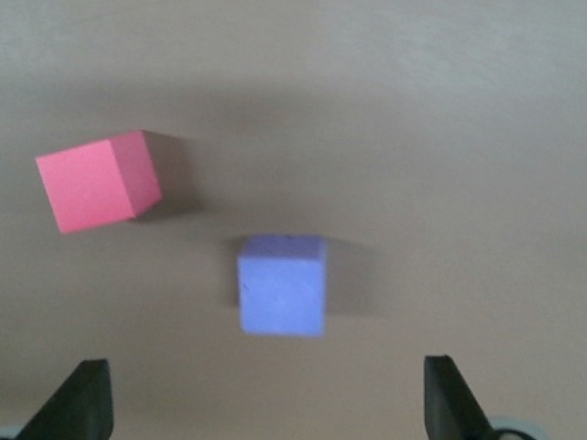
Would a robot be mistaken if it reported that the light-blue cube at (281, 270) appears left of the red block at (101, 182) in the camera image?
yes
From the camera's view, which side of the gripper is the red block at (101, 182) on, right or left?
left
